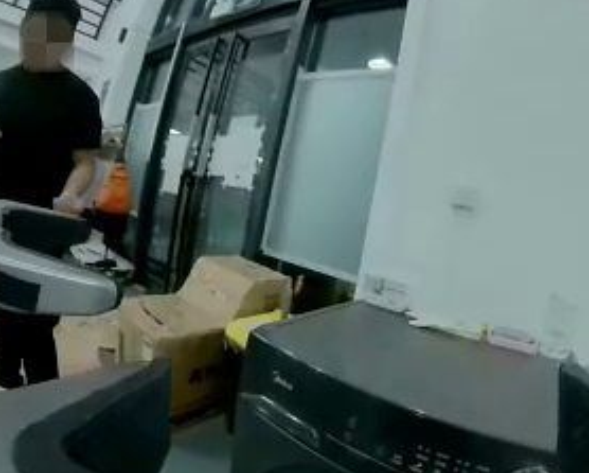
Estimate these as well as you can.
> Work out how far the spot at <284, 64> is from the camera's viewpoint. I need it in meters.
~2.03 m
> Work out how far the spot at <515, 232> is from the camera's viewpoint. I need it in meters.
~0.94 m
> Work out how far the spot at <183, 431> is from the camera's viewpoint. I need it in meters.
~1.34 m
